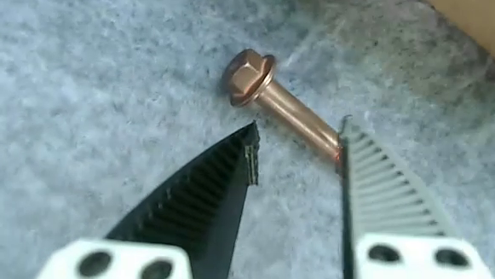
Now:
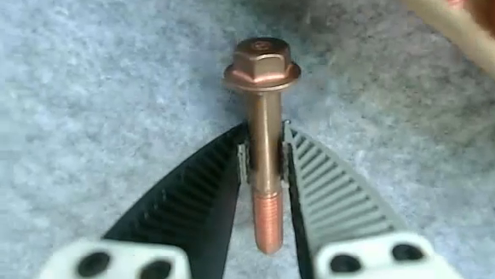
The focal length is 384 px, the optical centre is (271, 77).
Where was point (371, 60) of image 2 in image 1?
[370, 26]
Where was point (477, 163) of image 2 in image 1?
[465, 120]
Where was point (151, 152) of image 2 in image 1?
[175, 121]
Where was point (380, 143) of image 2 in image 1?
[382, 104]
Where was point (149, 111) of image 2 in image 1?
[174, 80]
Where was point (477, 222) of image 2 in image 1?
[471, 179]
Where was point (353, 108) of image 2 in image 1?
[358, 71]
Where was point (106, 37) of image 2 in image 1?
[138, 8]
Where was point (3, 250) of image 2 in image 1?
[15, 241]
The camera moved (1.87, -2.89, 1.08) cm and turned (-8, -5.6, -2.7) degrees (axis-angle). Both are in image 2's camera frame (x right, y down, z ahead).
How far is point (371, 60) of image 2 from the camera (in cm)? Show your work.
Same point in image 1: (370, 26)
Lens distortion: small
Corrected for the turn = (370, 26) rotated by (8, 5.6, 2.7) degrees = (419, -27)
Parallax in y = -27 - 60 = -87 px
Pixels from centre = -27 - 77 = -104 px
Depth = (focal length * move down - pixels from centre * move ahead) / parallax = (384 * (-2.89) - (-104) * 1.08) / (-87) = (-1109.76 - (-112.32)) / (-87) = -997.44 / (-87) = 11.5 cm
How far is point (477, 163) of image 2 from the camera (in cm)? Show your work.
Same point in image 1: (465, 120)
Lens distortion: small
Corrected for the turn = (465, 120) rotated by (8, 5.6, 2.7) degrees = (512, 78)
Parallax in y = 78 - 163 = -85 px
Pixels from centre = 78 - 77 = 1 px
Depth = (focal length * move down - pixels from centre * move ahead) / parallax = (384 * (-2.89) - 1 * 1.08) / (-85) = (-1109.76 - 1.08) / (-85) = -1110.84 / (-85) = 13.1 cm
